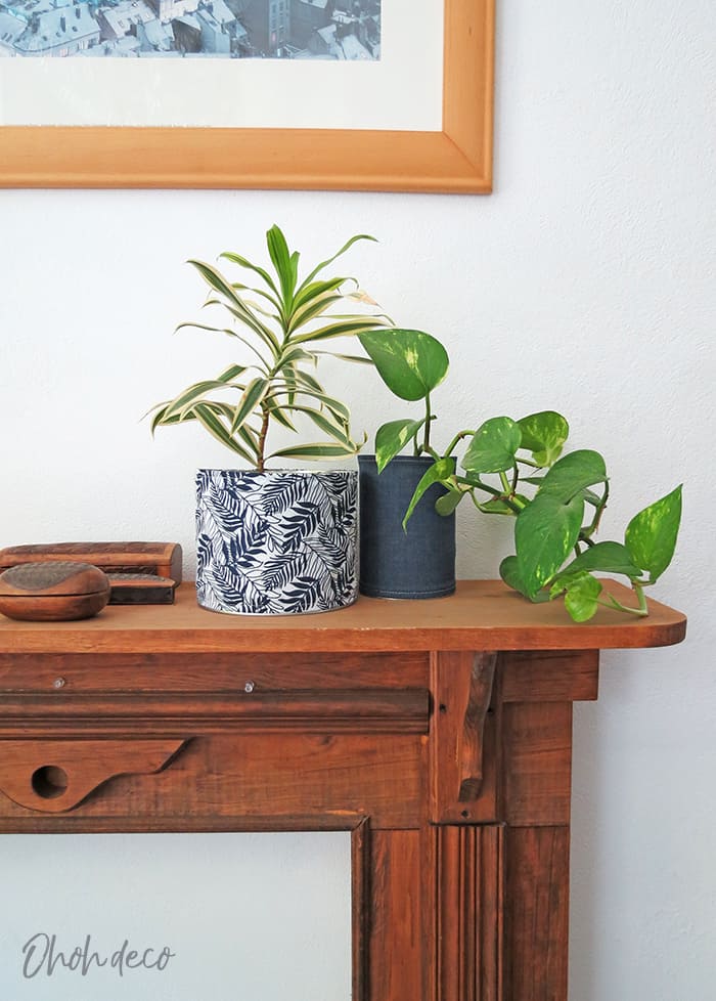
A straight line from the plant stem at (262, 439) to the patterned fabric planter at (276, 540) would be 9.1 cm long.
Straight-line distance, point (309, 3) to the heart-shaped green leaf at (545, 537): 58.1 cm.
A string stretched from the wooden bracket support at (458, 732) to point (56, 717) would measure 34.7 cm.
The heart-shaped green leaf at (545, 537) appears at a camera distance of 86.2 cm.
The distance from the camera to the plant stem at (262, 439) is 95.2 cm.
